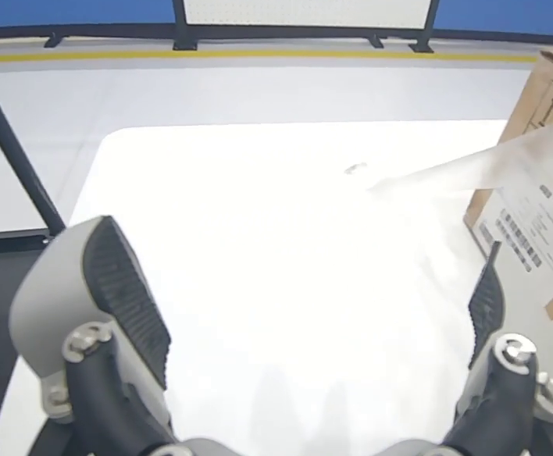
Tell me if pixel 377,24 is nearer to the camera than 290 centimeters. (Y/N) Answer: Y
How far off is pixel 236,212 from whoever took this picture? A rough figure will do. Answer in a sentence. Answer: That's 36 centimeters.
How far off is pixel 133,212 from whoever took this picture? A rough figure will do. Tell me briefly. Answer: Around 35 centimeters.
